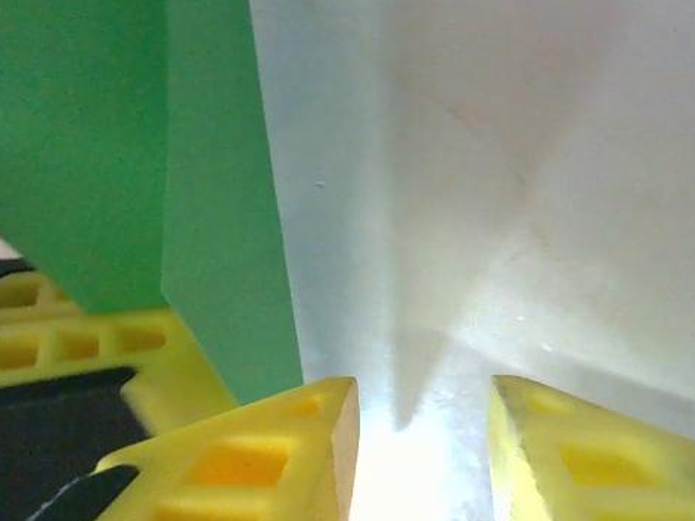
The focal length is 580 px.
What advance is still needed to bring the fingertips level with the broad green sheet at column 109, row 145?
~1.4 inches.
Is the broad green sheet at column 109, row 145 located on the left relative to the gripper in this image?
Yes.
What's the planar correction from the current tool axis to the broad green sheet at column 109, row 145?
Left 2.4 inches / up 1.2 inches.
